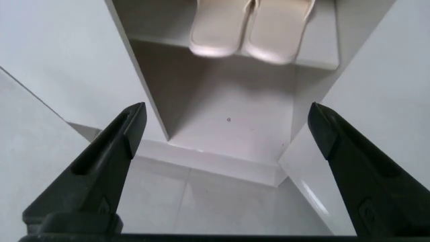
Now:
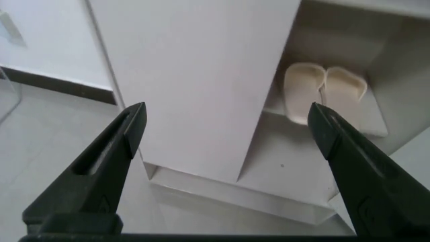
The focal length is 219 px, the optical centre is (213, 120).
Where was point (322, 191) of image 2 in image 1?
[274, 149]
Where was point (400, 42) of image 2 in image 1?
out of view
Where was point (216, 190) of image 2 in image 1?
[165, 152]
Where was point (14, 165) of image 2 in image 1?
out of view
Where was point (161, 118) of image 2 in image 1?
[38, 64]
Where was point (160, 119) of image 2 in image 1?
[37, 65]
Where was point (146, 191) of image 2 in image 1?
hidden
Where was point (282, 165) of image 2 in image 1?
[228, 121]
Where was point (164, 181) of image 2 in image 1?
hidden
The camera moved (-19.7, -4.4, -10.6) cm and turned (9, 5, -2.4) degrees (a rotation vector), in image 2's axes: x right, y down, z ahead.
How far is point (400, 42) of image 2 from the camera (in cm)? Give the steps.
Same point in image 1: out of view, so can't triangulate
Depth by eye: about 42.0 cm
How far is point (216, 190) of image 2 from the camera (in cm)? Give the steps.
Same point in image 1: (165, 152)
Lens distortion: small
Without the rotation = (165, 152) rotated by (-9, -5, 2.4) degrees = (140, 187)
Parallax in x = 140 - 216 = -76 px
Pixels from centre = 140 - 213 = -73 px
Depth = (focal length * move right - pixels from centre * move ahead) / parallax = (219 * (-19.7) - (-73) * (-10.6)) / (-76) = (-4314.3 - 773.8) / (-76) = -5088.1 / (-76) = 66.9 cm
